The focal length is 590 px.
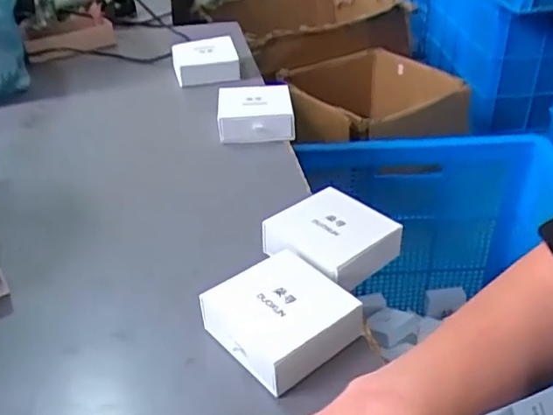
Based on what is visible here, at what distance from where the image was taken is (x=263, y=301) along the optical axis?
1.507ft

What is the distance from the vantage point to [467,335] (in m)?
0.353

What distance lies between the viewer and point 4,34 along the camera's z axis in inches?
33.87

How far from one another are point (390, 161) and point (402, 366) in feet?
3.050

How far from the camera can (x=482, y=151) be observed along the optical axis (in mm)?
1227

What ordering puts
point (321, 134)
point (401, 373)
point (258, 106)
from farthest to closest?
1. point (321, 134)
2. point (258, 106)
3. point (401, 373)

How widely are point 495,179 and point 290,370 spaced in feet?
3.231

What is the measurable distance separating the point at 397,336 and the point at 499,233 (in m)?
0.340

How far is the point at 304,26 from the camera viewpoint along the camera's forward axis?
205.4 cm

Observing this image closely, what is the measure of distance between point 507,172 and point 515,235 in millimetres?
179

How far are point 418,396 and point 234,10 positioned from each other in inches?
86.39

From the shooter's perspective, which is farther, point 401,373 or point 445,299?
point 445,299

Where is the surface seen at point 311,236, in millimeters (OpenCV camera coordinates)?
(31, 26, 522)

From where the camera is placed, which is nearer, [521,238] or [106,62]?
[106,62]

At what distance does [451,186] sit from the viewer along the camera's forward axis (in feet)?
4.171

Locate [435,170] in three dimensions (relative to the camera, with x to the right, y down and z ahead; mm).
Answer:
(341, -80, 1243)

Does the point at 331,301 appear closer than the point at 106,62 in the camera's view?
Yes

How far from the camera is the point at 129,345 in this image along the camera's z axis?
0.482m

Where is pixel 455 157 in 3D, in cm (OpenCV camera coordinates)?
(38.1, -10.7, 122.9)

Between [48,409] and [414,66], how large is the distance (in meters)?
1.872

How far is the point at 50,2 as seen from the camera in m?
1.026

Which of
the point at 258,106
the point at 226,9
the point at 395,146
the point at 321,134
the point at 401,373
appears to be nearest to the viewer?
the point at 401,373

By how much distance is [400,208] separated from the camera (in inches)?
50.29
